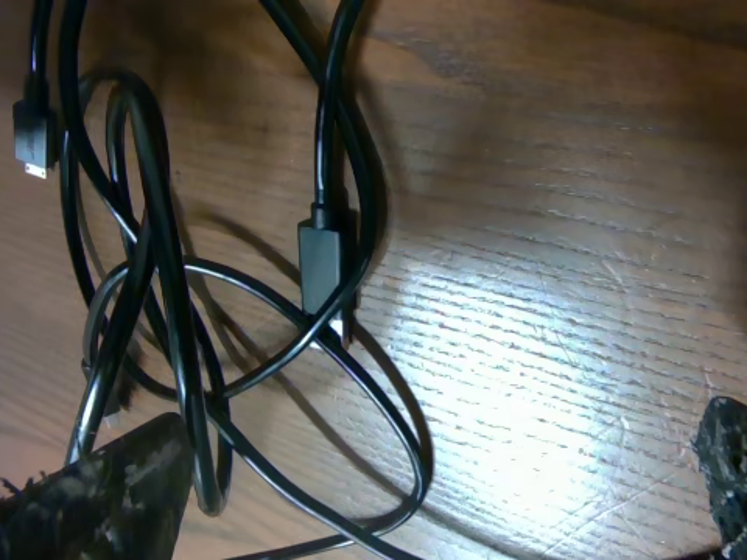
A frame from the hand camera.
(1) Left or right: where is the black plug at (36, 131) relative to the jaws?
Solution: left
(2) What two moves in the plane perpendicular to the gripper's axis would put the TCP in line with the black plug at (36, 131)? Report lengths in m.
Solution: left 0.128 metres and up 0.047 metres
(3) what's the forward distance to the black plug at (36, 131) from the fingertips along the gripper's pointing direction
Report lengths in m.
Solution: approximately 0.093 metres
